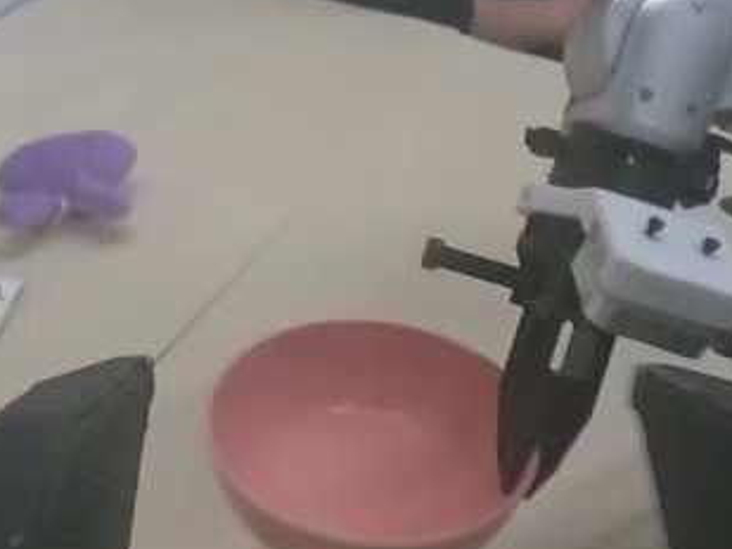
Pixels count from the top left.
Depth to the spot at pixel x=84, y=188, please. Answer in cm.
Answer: 59.3 cm
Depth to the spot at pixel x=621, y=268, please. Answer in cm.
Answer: 29.1 cm
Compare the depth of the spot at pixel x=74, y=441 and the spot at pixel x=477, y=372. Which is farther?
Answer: the spot at pixel x=477, y=372
